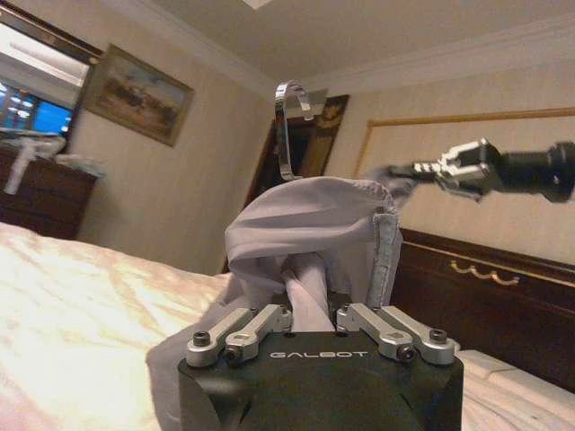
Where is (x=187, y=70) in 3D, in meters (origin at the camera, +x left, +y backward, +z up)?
(1.002, -3.487, 1.481)

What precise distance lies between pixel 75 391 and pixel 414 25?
8.836ft

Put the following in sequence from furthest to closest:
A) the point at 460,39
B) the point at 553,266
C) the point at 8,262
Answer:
the point at 460,39, the point at 553,266, the point at 8,262

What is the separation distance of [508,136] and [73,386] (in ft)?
7.510

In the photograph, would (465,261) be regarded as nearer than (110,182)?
Yes

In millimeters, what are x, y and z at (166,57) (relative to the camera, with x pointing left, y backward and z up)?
(1163, -3355, 1547)

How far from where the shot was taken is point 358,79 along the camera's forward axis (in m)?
3.139

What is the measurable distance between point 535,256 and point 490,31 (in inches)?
56.96

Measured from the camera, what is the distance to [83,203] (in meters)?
2.713

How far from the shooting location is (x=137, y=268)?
1.417m

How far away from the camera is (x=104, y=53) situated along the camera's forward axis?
304.0cm

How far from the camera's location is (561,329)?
5.100 feet

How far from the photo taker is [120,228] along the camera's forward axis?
3.363 m

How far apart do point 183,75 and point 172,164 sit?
879mm

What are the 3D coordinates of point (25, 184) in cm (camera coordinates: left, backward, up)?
(186.0, -248.1, 25.0)

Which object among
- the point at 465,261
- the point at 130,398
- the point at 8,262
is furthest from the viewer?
the point at 465,261

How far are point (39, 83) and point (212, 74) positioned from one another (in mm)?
1525

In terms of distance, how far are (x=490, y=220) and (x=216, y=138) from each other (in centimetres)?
277.1

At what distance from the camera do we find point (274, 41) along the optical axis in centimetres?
315.5

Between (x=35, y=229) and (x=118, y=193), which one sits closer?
(x=35, y=229)

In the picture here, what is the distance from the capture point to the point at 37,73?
2770 mm

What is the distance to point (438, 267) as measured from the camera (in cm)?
205.3

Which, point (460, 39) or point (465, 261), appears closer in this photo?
point (465, 261)
